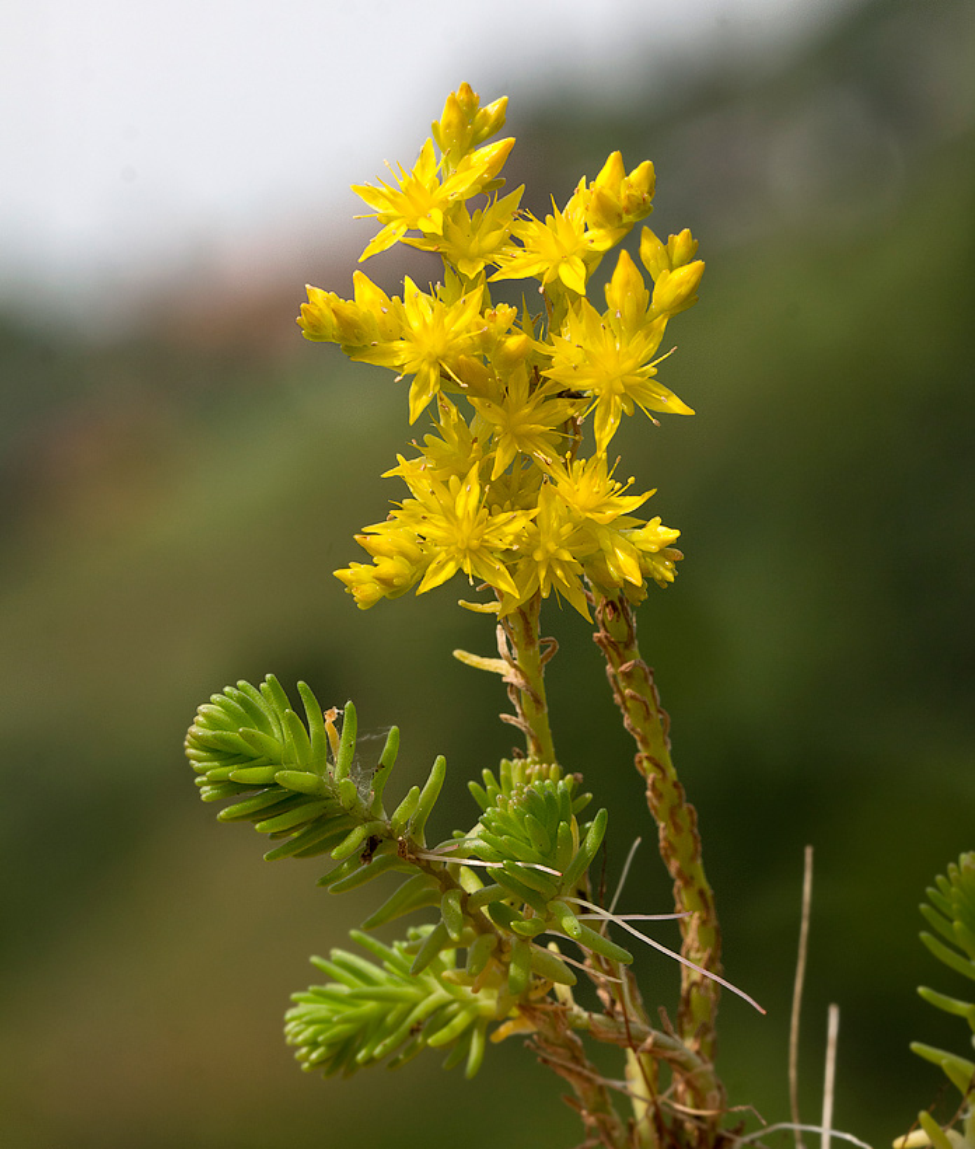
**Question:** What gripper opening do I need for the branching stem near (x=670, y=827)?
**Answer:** 0.4 centimetres

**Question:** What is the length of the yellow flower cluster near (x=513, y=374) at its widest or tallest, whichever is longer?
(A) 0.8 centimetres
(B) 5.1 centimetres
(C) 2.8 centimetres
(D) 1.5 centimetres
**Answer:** (B) 5.1 centimetres

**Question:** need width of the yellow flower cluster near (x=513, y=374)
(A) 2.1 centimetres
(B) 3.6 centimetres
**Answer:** (B) 3.6 centimetres

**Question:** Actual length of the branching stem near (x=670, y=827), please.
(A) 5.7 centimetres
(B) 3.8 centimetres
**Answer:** (A) 5.7 centimetres

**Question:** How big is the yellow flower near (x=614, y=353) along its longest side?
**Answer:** 2.0 centimetres

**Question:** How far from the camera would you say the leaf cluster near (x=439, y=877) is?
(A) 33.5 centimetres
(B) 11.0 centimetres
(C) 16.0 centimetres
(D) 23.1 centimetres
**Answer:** (C) 16.0 centimetres

